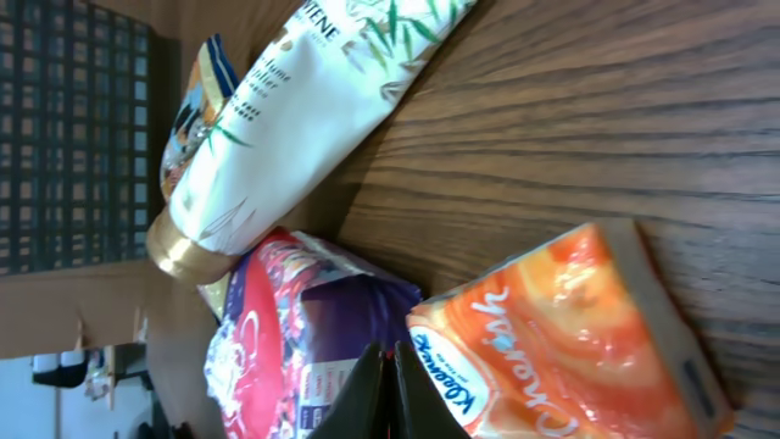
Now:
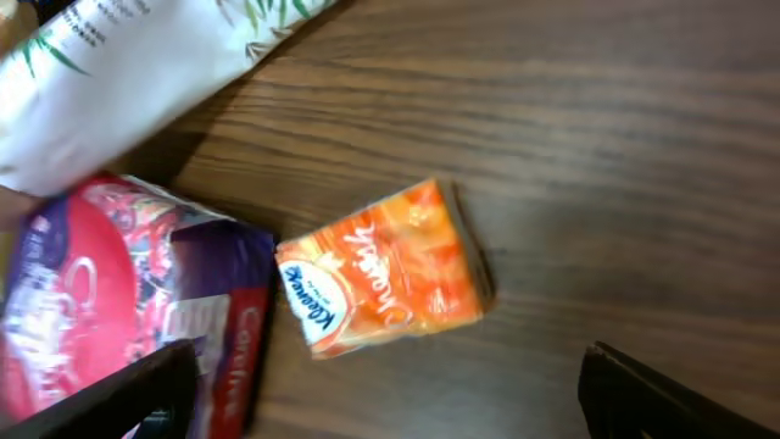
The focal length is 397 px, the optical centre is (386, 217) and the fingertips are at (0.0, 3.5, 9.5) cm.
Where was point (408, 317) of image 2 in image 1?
[571, 425]
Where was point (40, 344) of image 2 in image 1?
[222, 389]
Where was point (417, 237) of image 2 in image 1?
[567, 312]
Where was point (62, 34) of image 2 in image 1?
[229, 117]
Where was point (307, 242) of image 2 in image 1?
[436, 305]
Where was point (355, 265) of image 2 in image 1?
[486, 343]
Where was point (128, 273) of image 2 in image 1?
[276, 330]
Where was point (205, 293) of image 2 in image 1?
[341, 355]
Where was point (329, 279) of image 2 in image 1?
[460, 355]
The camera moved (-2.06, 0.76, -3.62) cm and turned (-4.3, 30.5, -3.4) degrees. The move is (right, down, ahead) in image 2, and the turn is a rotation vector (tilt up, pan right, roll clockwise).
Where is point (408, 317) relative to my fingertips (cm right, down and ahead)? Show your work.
Same point in image 1: (571, 425)
Lens distortion: small
With the camera's turn undone = (571, 425) rotated by (4.3, -30.5, 3.4) degrees = (335, 376)
Disparity in x = 335 - 408 = -73 px
Pixels from centre = 335 - 386 = -51 px
Depth = (focal length * move right - pixels from centre * move ahead) / disparity = (397 * (-2.06) - (-51) * (-3.62)) / (-73) = (-817.82 - 184.62) / (-73) = -1002.44 / (-73) = 13.7 cm
Right of the camera = (x - centre x) * depth / focal length = (408 - 386) * 13.7 / 397 = 0.8 cm
Down from the camera = (y - centre y) * depth / focal length = (317 - 217) * 13.7 / 397 = 3.5 cm
From the fingertips = (right, down, depth) - fingertips = (0.8, 3.5, 13.7) - (0.0, 3.5, 9.5) = (0.8, 0.0, 4.2) cm
Between the fingers? no
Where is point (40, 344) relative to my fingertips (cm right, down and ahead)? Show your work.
Same point in image 1: (222, 389)
Lens distortion: small
With the camera's turn undone = (222, 389) rotated by (4.3, -30.5, 3.4) degrees = (-141, 411)
Disparity in x = -141 - 40 = -181 px
Pixels from centre = -141 - 386 = -527 px
Depth = (focal length * move right - pixels from centre * move ahead) / disparity = (397 * (-2.06) - (-527) * (-3.62)) / (-181) = (-817.82 - 1907.74) / (-181) = -2725.56 / (-181) = 15.1 cm
Right of the camera: about -13.3 cm
Down from the camera: about 4.9 cm
From the fingertips = (right, down, depth) - fingertips = (-13.3, 4.9, 15.1) - (0.0, 3.5, 9.5) = (-13.3, 1.4, 5.6) cm
Between the fingers? no
